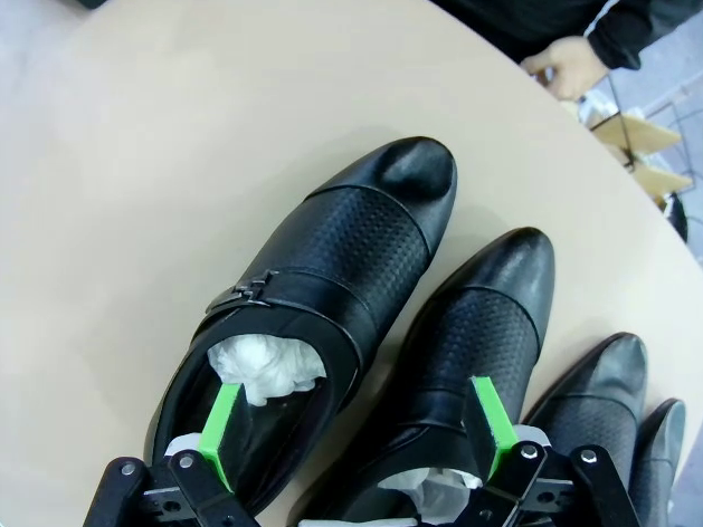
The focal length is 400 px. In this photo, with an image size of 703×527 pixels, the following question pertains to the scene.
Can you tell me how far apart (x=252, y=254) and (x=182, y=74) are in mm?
155

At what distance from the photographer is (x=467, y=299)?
9.20 inches

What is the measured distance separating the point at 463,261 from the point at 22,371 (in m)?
0.329

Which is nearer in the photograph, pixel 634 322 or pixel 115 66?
pixel 115 66

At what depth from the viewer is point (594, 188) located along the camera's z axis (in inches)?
12.38

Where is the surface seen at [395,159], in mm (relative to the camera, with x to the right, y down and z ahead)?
(27, -64, 243)

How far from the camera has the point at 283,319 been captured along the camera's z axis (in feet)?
0.554

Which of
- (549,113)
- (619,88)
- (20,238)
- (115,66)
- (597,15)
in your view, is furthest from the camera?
(619,88)

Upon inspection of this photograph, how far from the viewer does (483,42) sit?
321mm

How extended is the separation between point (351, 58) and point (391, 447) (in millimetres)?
275

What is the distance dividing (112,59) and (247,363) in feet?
0.901

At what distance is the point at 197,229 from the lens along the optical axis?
0.254 m

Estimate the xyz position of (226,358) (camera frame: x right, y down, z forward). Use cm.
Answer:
(-5.6, 4.3, 17.4)

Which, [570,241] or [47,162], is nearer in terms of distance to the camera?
[47,162]

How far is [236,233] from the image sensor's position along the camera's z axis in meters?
0.258

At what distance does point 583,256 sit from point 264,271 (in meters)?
0.258

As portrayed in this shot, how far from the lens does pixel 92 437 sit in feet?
0.714

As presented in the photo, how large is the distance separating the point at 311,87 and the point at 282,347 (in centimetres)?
20.0

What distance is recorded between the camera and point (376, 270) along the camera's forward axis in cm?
20.6

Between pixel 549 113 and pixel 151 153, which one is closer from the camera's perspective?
pixel 151 153

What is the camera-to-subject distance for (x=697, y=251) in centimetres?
134.1

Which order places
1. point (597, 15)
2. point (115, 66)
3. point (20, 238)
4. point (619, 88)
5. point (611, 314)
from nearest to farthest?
point (20, 238), point (115, 66), point (611, 314), point (597, 15), point (619, 88)

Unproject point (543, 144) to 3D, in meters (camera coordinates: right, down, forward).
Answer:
(0.164, -0.102, 0.311)
